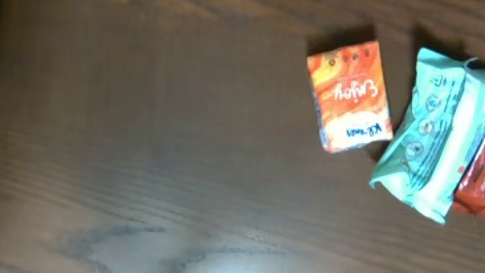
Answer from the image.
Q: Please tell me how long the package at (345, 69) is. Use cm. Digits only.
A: 7.3
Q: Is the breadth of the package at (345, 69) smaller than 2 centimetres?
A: no
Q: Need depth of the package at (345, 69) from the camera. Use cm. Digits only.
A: 31.5
